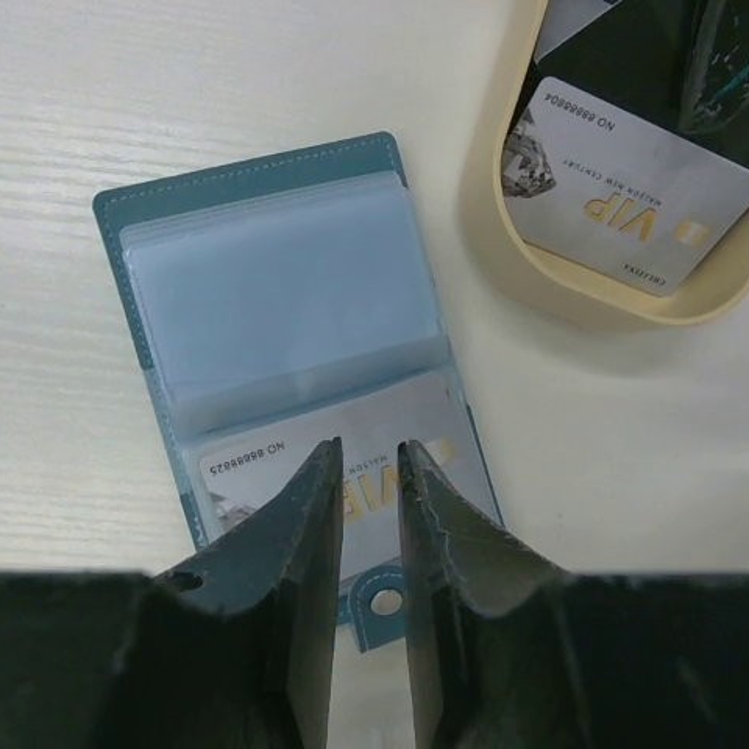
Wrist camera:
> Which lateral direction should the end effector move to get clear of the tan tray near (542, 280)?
left
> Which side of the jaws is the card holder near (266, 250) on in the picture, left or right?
left
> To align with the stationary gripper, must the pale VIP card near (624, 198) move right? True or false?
false
